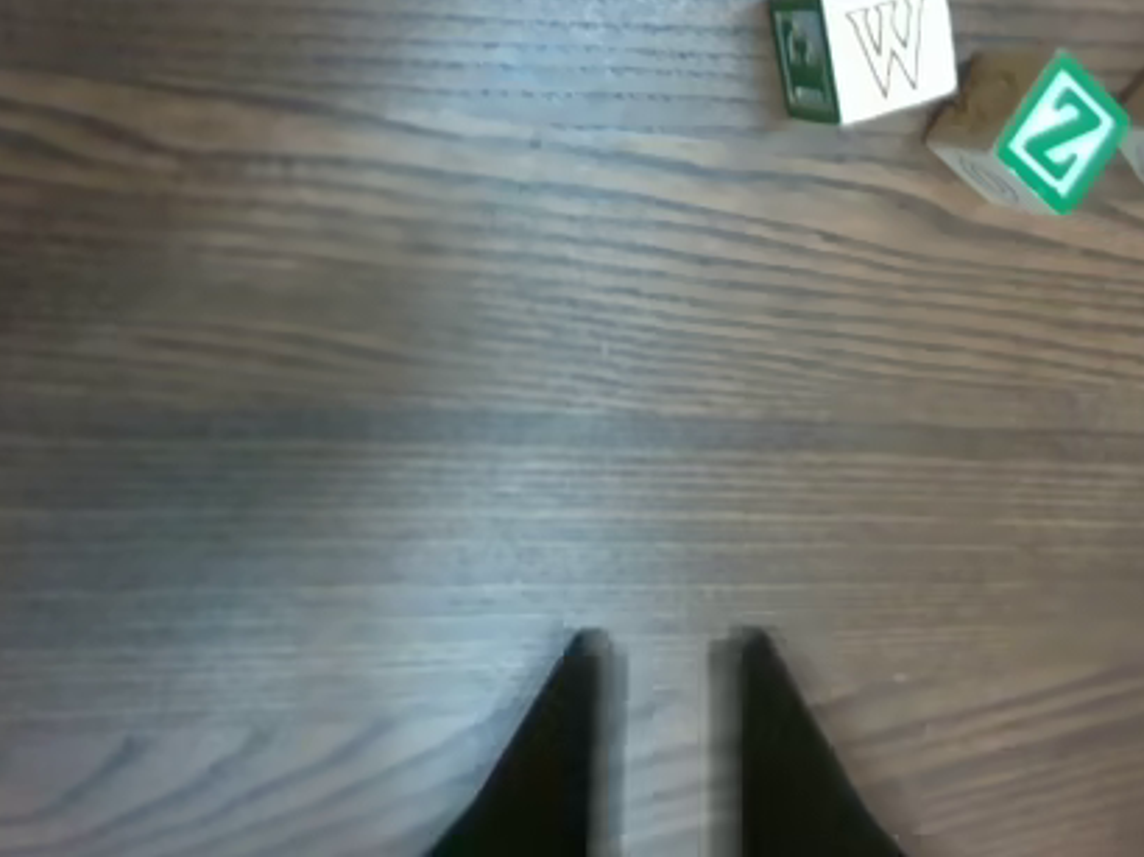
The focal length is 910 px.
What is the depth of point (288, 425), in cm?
21.8
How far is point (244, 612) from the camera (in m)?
0.229
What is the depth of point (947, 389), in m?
0.270
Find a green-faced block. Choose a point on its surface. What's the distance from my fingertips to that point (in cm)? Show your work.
Where the fingertips would meet: pixel (647, 677), depth ~ 9.5 cm
Green-faced block: pixel (1033, 127), depth ~ 21.8 cm
Ahead = object depth - fingertip depth = 21.8 - 9.5 = 12.3 cm
Right of the fingertips ~ 9.2 cm
Down from the fingertips ~ -8.9 cm
Total distance = sqrt(ahead**2 + right**2 + down**2) = sqrt(12.3**2 + 9.2**2 + (-8.9)**2) = 17.8 cm
